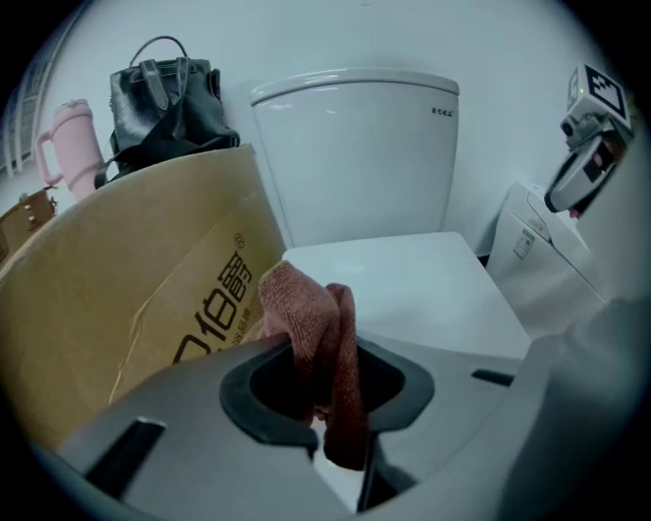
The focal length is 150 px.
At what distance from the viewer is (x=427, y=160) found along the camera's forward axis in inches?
8.24

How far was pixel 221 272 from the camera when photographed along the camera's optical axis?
0.24 meters

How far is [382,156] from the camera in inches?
8.37

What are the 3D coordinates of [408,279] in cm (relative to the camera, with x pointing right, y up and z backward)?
(12.1, -3.0, -20.6)

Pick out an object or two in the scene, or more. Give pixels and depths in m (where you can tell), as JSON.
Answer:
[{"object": "tilted cardboard box", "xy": [122, 296]}, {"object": "black bag", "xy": [168, 102]}, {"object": "rust-red cloth", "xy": [317, 336], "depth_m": 0.070}, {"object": "white tank", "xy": [355, 152], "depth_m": 0.211}, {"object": "pink cup", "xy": [63, 152]}, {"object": "toilet", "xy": [355, 205], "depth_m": 0.268}]

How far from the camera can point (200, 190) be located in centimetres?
19.2

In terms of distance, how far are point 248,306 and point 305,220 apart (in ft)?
0.70

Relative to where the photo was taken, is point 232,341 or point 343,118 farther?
point 232,341

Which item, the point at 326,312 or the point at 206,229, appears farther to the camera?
the point at 206,229

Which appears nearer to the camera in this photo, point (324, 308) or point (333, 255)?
point (324, 308)

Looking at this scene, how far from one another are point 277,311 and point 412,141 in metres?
0.30

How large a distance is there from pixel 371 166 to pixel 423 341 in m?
0.26

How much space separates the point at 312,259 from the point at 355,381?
20.7cm

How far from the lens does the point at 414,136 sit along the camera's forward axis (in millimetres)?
188

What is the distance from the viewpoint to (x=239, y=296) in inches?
10.72

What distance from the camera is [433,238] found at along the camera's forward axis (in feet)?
0.82

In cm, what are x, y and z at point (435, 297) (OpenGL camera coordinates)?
(15.1, -5.3, -18.0)

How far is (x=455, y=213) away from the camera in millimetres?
270
